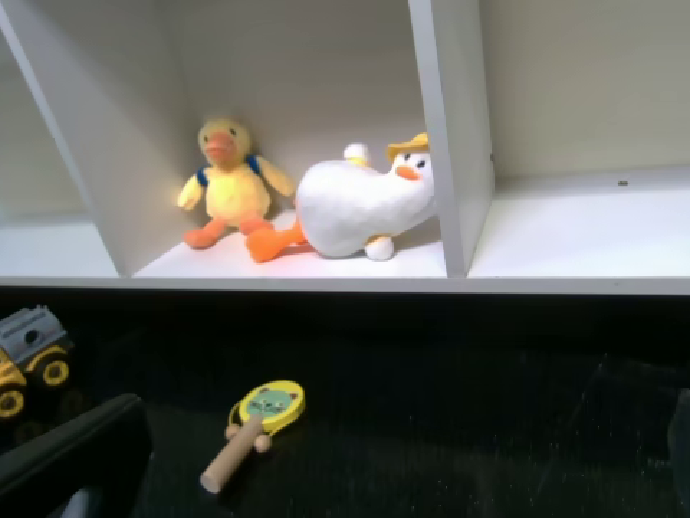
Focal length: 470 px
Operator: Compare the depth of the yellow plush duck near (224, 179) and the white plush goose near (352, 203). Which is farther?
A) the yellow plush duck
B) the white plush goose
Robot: A
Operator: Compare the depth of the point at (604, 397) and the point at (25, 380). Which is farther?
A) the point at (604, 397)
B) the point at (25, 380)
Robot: B
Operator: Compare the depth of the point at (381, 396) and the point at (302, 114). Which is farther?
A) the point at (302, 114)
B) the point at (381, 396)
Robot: A
